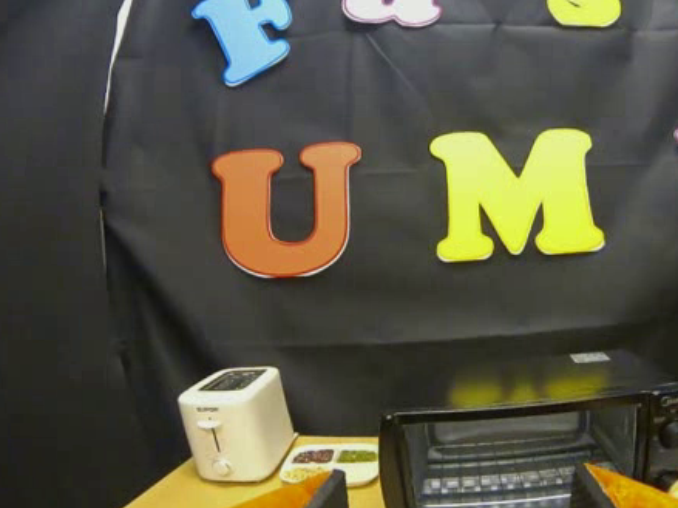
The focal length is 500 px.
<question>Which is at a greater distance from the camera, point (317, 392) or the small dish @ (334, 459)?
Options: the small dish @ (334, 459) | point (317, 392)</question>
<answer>point (317, 392)</answer>
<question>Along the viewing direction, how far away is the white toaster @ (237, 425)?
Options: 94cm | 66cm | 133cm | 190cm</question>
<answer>66cm</answer>
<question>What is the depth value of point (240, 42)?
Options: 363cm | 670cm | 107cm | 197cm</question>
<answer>107cm</answer>
